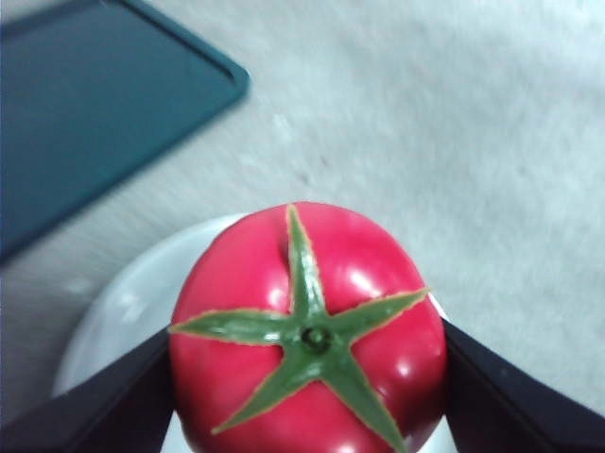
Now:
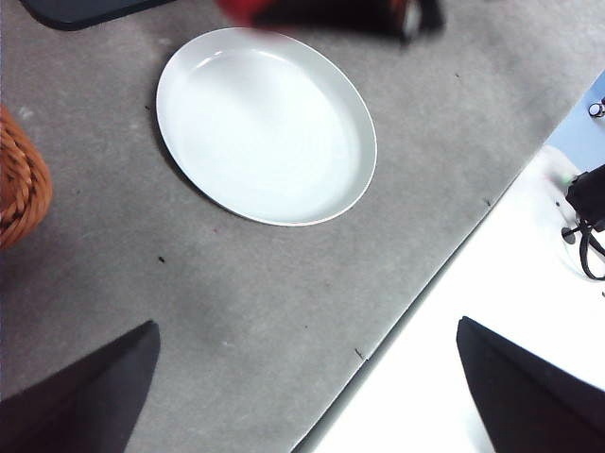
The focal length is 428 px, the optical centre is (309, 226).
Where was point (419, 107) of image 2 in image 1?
[492, 243]
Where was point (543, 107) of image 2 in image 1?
out of view
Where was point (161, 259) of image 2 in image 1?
out of view
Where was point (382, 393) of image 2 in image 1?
out of view
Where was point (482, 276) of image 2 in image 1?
out of view
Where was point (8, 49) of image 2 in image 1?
out of view
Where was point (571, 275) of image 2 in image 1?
out of view
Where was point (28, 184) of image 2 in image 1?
out of view
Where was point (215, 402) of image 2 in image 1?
out of view
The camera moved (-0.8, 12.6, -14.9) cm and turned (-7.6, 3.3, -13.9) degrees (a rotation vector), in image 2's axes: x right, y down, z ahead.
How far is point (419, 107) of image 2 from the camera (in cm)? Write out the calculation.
Same point in image 1: (492, 243)
Lens distortion: small
With the camera's turn undone = (492, 243) rotated by (7.6, -3.3, 13.9) degrees = (461, 226)
Shift in y = 226 - 107 = 119 px
Pixels from centre = 226 - 226 = 0 px
Depth = (focal length * move down - pixels from centre * move ahead) / shift = (428 * 12.6 - 0 * (-14.9)) / 119 = (5392.8 - 0) / 119 = 5392.8 / 119 = 45.3 cm
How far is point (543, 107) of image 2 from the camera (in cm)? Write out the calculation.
Same point in image 1: out of view, so can't triangulate
Depth: about 54.5 cm
